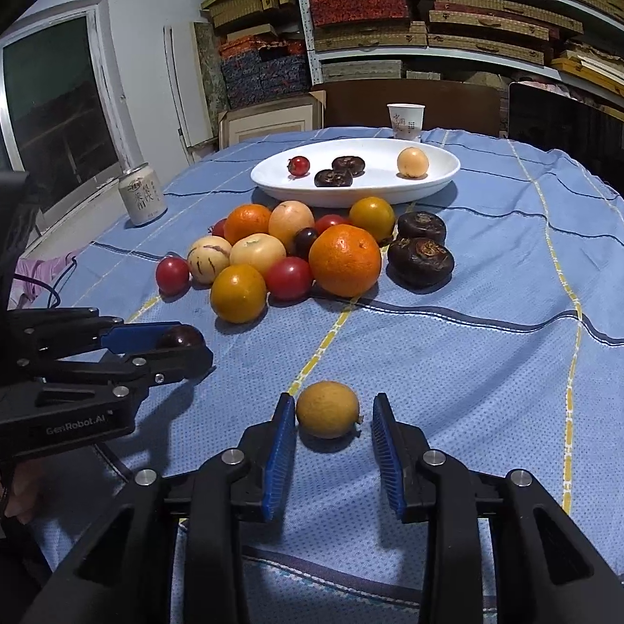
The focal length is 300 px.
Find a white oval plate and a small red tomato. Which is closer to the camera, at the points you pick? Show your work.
White oval plate: pixel (318, 198), depth ≈ 25.2 cm
Small red tomato: pixel (289, 278), depth ≈ 18.7 cm
Depths: 18.7 < 25.2
Answer: small red tomato
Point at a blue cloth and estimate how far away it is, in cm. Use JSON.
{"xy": [486, 360], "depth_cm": 14.8}
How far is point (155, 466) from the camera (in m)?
0.12
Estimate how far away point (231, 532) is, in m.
0.05
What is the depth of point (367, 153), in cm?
39.6
